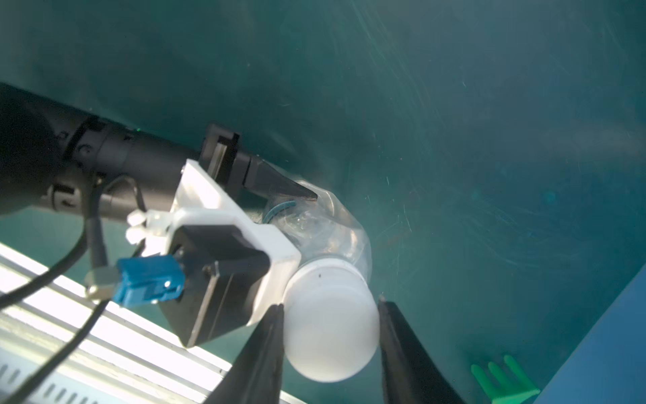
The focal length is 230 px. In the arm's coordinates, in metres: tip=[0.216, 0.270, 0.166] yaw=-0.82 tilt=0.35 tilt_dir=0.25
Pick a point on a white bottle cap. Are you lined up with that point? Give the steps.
White bottle cap: at (330, 336)
Going straight down, the gripper lands at: (324, 318)
Offset right in the image ≈ 0.001 m
Offset up in the image ≈ -0.002 m
Image right, in the arm's axes = (cos(yaw), sin(yaw)) = (cos(-0.82), sin(-0.82)) = (0.682, -0.731)
Image up, in the arm's axes = (-sin(yaw), cos(yaw)) = (0.731, 0.682)
Move = offset right * image right + offset up * image up = 0.001 * (0.682, -0.731) + (-0.002) * (0.731, 0.682) = (-0.001, -0.002) m
New position = tip + move = (0.216, 0.270) + (-0.001, -0.002) = (0.215, 0.268) m
Length of the move = sqrt((-0.001)^2 + (-0.002)^2) = 0.002 m
Lined up (within 0.02 m)? 0.002 < 0.02, so yes
